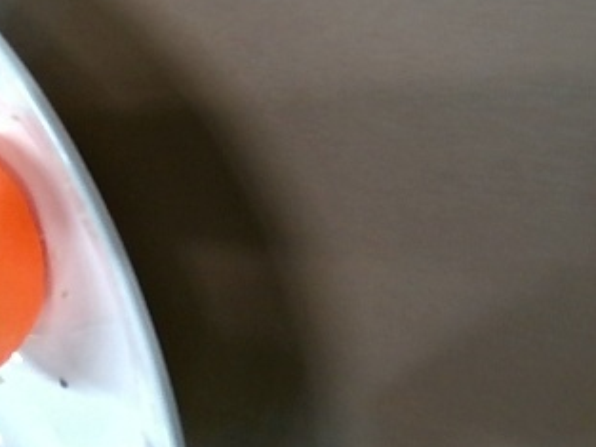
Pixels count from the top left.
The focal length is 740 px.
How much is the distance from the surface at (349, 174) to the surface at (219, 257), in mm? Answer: About 41 mm.
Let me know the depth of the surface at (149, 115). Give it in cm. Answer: 16.0 cm.
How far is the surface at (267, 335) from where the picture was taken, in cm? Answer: Roughly 15.7 cm.
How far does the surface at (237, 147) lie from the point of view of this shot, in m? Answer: It's 0.147 m away.
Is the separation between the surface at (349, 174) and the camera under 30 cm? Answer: yes
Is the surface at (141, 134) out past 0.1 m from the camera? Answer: yes
